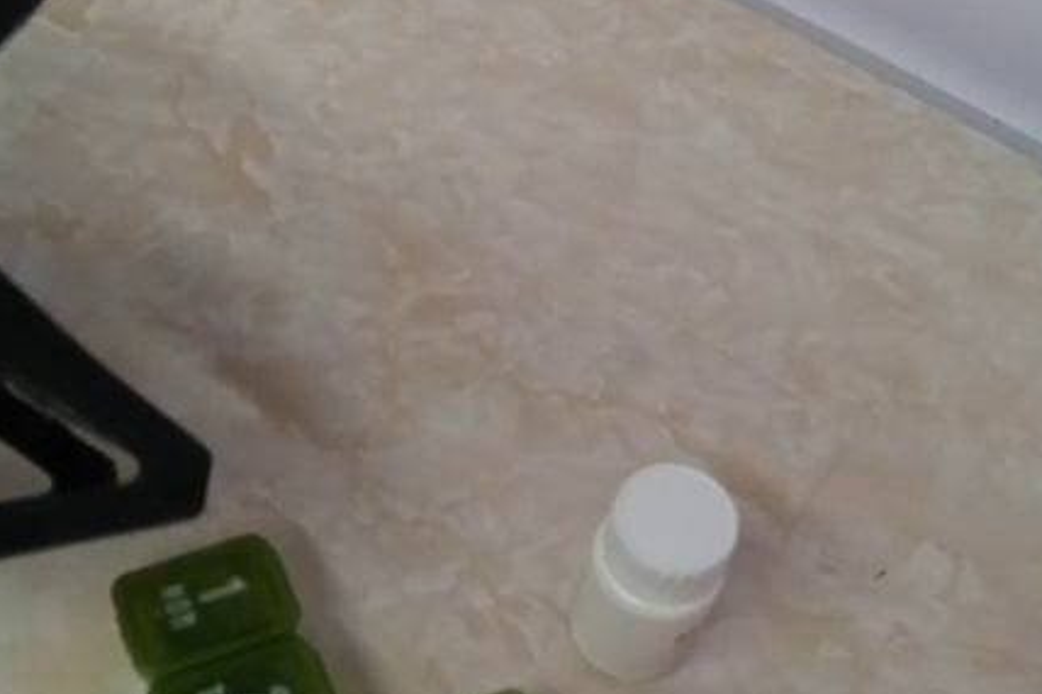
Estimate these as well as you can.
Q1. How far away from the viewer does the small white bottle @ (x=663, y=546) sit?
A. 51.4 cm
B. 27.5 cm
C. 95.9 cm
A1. B. 27.5 cm

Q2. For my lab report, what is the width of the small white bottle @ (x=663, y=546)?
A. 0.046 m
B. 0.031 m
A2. B. 0.031 m

